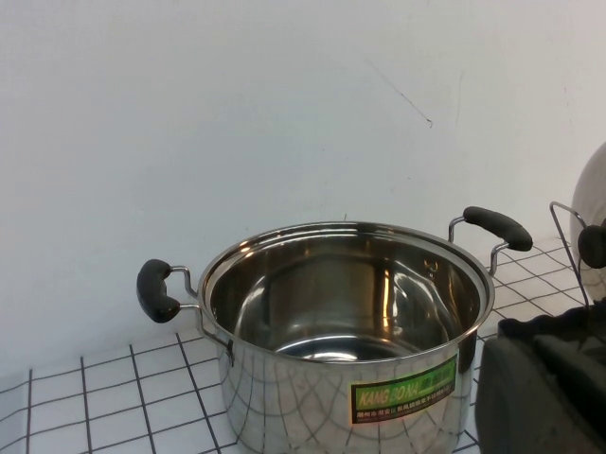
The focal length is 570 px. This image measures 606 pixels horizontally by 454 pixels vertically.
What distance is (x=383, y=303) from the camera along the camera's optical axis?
22.28 inches

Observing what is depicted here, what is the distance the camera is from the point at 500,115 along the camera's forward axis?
70.5cm

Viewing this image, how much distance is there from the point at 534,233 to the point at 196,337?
481 millimetres

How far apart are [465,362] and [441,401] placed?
0.032 metres

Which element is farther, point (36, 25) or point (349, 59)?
point (349, 59)

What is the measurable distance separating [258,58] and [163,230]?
196mm

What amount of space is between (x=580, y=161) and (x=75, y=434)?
70.8 centimetres

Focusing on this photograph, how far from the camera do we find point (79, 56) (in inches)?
19.17

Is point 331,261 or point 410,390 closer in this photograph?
point 410,390

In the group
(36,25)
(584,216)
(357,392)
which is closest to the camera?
(357,392)

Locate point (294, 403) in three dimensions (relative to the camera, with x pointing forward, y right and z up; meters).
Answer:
(0.388, -0.006, -0.119)

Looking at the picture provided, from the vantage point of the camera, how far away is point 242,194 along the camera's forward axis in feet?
1.972

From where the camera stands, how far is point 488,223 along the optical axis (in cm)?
49.7

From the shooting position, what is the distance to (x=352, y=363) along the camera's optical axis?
0.354 m

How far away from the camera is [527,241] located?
461 mm

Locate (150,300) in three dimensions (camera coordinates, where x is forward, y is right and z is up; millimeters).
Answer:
(380, -103, -47)

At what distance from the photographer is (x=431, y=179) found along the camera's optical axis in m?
0.699

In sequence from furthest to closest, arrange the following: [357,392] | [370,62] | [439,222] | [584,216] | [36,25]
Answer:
[439,222] → [370,62] → [584,216] → [36,25] → [357,392]

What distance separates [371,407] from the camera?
0.378 m

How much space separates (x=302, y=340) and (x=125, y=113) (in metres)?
0.276

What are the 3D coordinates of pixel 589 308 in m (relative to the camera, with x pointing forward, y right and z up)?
(0.605, 0.301, -0.084)

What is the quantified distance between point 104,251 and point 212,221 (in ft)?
0.362

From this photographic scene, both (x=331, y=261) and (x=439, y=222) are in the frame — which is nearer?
(x=331, y=261)
